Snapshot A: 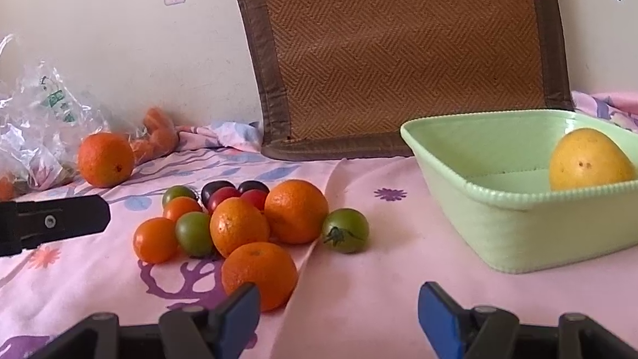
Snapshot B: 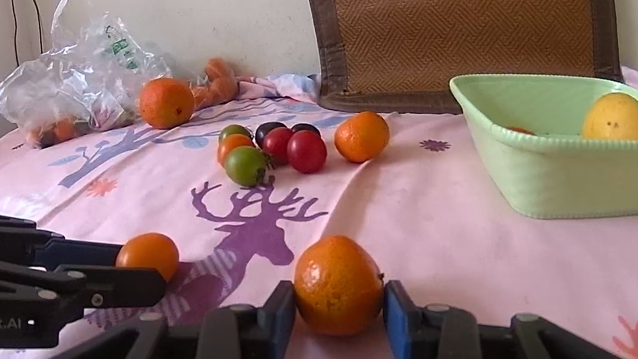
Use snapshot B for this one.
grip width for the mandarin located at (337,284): 3.0 centimetres
